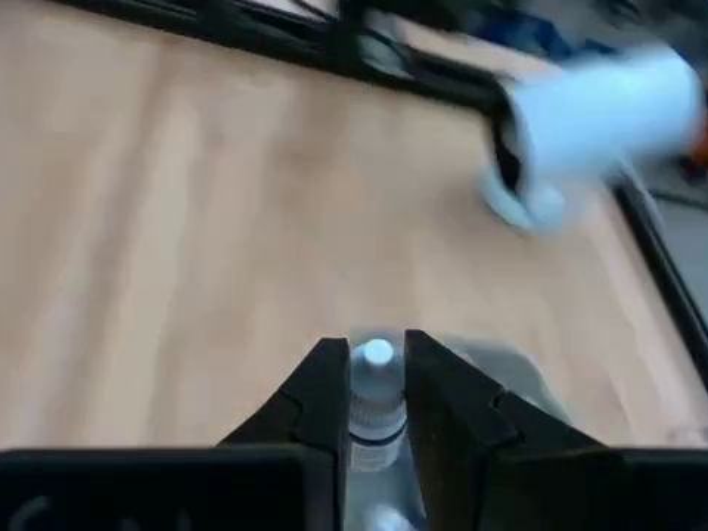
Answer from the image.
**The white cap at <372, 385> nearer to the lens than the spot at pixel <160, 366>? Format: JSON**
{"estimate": true}

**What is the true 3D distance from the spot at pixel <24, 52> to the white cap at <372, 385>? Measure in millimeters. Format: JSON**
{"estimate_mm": 497}

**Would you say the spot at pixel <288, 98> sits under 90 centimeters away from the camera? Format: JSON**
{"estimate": true}

